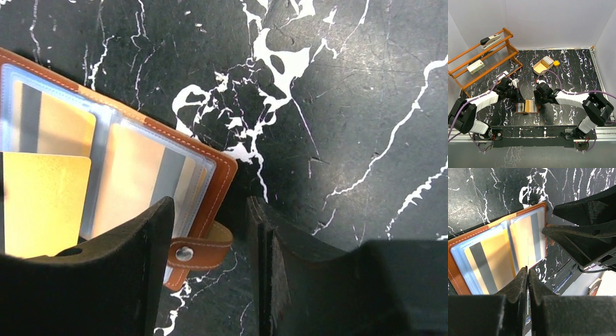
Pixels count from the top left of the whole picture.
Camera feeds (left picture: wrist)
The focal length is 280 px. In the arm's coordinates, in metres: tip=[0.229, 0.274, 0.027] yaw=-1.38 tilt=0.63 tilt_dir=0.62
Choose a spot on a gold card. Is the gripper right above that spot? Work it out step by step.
Gold card: pixel (43, 205)
Going straight down, the gripper lands at: (213, 196)
Error right in the image ≈ -0.078 m
Error up in the image ≈ 0.002 m
Image right, in the arm's axes = (cos(yaw), sin(yaw)) = (cos(-1.38), sin(-1.38)) = (0.190, -0.982)
Image up, in the arm's axes = (-sin(yaw), cos(yaw)) = (0.982, 0.190)
Move = error right * image right + error up * image up = -0.078 * (0.190, -0.982) + 0.002 * (0.982, 0.190) = (-0.013, 0.077) m
Goal = tip + move = (0.229, 0.274) + (-0.013, 0.077) = (0.216, 0.351) m
Distance to move = sqrt((-0.013)^2 + 0.077^2) = 0.078 m
Lined up (within 0.02 m)? 0.078 >= 0.02, so no
